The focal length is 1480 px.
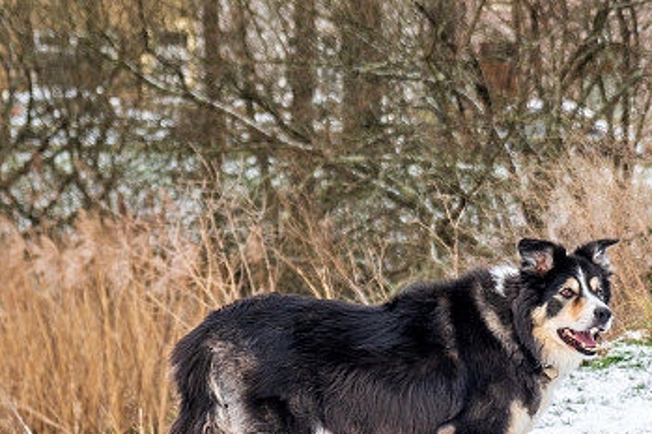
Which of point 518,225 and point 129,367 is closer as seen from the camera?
point 129,367

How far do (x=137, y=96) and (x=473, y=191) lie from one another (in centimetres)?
449

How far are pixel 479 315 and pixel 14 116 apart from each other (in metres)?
12.1

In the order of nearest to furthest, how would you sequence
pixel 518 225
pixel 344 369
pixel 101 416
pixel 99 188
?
1. pixel 344 369
2. pixel 101 416
3. pixel 518 225
4. pixel 99 188

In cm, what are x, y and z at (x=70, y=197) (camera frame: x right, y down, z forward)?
(-283, -21, 1686)

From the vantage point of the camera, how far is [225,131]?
16.6 m

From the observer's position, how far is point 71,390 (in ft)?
32.4

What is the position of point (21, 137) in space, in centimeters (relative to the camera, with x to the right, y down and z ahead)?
(-337, -87, 1696)

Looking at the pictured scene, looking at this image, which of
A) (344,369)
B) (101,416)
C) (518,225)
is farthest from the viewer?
(518,225)

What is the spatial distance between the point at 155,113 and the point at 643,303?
714 centimetres

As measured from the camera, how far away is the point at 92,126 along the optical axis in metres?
17.0

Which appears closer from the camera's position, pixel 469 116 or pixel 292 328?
pixel 292 328

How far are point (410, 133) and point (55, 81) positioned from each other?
435 cm

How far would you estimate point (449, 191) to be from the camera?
1477 cm

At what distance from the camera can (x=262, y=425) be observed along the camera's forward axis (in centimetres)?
570

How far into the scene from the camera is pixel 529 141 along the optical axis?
14712 mm

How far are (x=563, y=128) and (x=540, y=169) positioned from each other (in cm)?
64

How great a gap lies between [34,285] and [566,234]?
4492mm

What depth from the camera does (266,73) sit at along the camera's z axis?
1628 cm

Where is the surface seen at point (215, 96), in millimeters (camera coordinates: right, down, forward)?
(-1192, -1310, 16462)

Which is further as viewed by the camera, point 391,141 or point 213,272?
point 391,141

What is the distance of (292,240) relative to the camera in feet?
50.6

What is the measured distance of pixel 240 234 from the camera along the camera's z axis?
1469 centimetres
